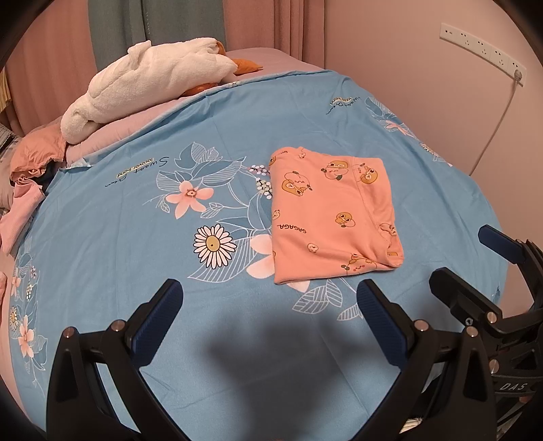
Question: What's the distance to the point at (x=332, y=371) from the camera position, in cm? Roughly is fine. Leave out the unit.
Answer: 16

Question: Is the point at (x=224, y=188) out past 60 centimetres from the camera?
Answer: no

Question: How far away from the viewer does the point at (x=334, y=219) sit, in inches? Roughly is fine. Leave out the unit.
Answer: 10

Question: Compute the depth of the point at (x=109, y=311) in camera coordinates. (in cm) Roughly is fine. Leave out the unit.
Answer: 19

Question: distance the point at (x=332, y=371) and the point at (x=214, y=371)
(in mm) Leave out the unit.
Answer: 120

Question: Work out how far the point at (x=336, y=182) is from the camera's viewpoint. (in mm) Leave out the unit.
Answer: 293

